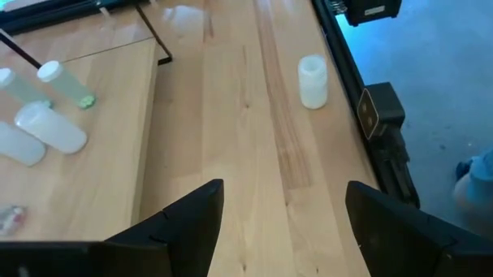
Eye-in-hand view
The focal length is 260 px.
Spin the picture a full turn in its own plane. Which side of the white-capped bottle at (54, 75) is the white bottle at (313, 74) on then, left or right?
right
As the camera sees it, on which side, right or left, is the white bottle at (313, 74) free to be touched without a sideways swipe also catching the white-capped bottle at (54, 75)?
right
